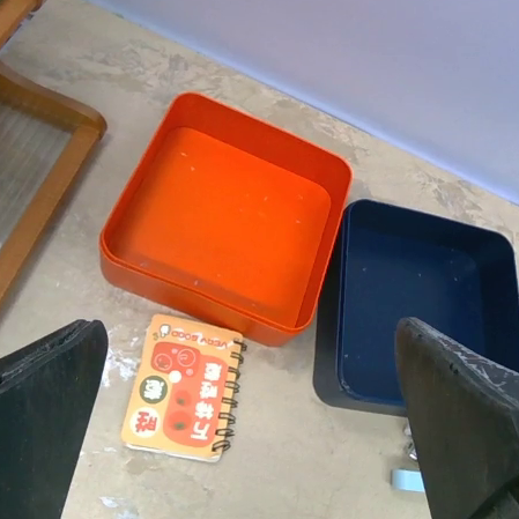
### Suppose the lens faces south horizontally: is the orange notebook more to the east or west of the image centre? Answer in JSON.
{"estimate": "east"}

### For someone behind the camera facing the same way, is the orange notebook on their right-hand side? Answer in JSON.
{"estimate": "no"}

